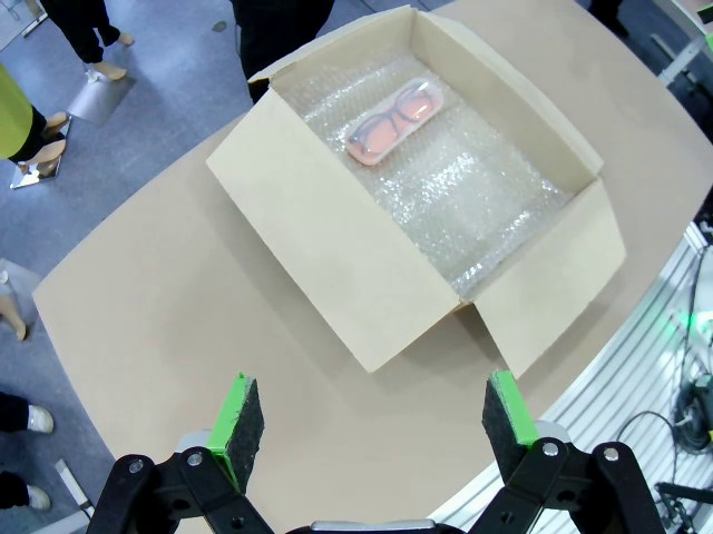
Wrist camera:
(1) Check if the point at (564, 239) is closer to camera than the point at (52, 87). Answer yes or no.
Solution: yes
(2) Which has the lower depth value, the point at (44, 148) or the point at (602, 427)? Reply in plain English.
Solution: That's the point at (602, 427).
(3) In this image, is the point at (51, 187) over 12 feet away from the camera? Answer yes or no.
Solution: no
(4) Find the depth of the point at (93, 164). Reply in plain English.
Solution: Maybe 5.0 feet.
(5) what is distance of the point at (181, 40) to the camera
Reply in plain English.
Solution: It's about 5.6 feet away.
